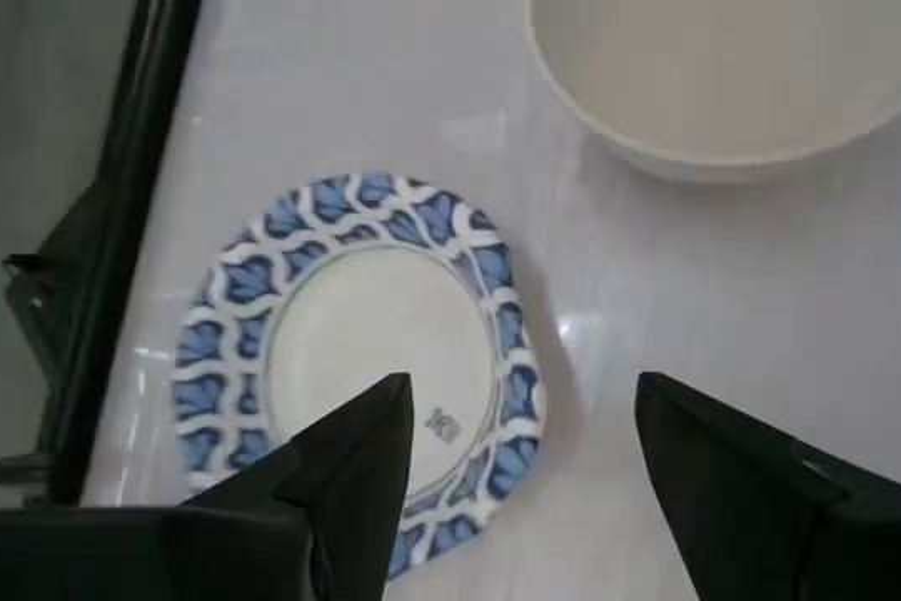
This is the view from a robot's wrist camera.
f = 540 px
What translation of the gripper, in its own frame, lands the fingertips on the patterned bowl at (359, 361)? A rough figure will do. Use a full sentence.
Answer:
It's 7 centimetres to the left, 8 centimetres down and 17 centimetres forward.
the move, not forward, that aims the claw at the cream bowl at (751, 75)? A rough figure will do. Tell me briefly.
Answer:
Correction is 12 centimetres to the right and 7 centimetres up.
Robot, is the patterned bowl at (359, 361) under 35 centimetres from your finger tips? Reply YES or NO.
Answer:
YES
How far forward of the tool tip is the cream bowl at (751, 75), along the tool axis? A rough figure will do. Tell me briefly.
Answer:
18 centimetres more.
